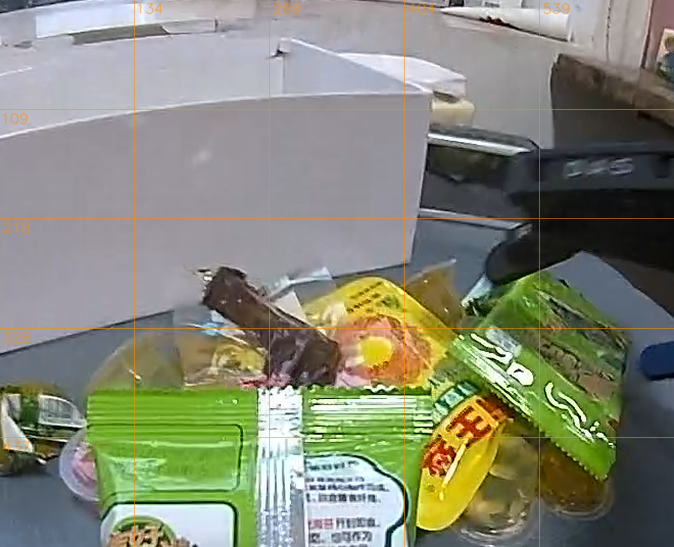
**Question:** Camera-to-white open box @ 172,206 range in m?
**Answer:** 0.318 m.

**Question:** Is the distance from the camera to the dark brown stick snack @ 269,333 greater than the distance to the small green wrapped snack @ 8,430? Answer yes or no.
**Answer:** Yes.

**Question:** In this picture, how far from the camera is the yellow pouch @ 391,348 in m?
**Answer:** 0.262 m.

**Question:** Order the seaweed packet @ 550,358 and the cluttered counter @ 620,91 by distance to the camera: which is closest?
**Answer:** The seaweed packet.

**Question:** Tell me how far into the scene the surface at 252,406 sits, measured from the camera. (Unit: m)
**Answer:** 0.129 m.

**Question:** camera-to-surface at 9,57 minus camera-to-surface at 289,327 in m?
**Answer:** 0.245 m.

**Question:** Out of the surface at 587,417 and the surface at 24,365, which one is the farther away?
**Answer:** The surface at 24,365.

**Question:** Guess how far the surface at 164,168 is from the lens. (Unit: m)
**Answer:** 0.306 m.

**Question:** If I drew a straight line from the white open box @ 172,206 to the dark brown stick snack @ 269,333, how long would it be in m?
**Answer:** 0.099 m.

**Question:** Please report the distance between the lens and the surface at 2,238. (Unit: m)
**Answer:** 0.277 m.

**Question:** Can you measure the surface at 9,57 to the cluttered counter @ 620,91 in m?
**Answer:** 0.678 m.

